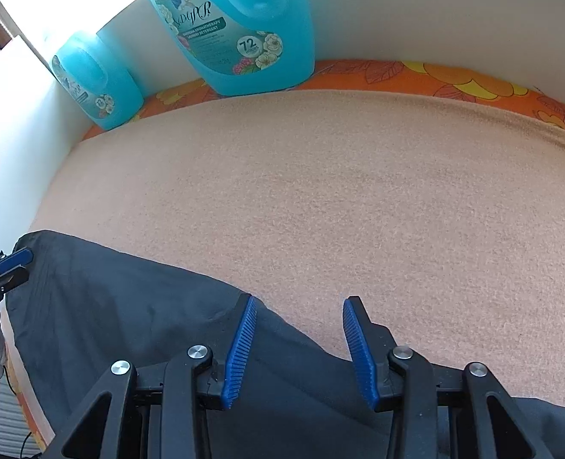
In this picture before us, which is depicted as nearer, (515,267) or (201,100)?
(515,267)

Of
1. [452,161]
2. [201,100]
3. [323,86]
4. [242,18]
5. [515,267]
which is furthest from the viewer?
[201,100]

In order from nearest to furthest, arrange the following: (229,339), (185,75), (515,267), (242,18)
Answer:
(229,339)
(515,267)
(242,18)
(185,75)

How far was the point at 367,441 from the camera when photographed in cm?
8.8

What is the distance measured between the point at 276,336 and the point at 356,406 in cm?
5.6

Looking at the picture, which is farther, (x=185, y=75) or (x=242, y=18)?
(x=185, y=75)

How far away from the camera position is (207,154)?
238mm

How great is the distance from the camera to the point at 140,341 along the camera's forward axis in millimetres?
148

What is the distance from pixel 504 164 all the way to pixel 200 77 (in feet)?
1.37

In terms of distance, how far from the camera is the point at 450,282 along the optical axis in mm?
124

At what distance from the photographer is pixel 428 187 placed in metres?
0.15

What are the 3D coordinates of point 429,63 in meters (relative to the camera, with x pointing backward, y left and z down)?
(-0.217, -0.161, -0.187)

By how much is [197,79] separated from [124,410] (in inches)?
17.26

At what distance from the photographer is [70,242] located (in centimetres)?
24.3

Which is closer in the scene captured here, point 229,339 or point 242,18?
point 229,339

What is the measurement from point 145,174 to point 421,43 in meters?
0.34

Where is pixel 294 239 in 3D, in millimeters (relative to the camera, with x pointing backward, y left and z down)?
(-167, -8, 6)

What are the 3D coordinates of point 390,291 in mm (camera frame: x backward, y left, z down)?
(-134, -59, 34)

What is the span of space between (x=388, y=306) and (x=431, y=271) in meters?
0.03

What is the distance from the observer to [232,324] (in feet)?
0.31

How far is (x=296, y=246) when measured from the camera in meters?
0.16

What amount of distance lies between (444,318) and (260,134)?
203 millimetres

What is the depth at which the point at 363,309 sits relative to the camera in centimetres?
10.3
